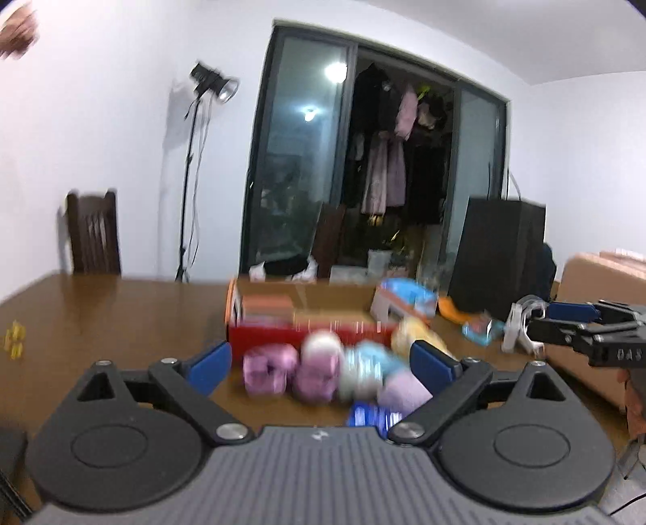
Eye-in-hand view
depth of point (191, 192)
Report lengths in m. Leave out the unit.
1.80

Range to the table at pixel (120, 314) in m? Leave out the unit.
0.49

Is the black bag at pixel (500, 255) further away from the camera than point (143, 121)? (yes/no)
no

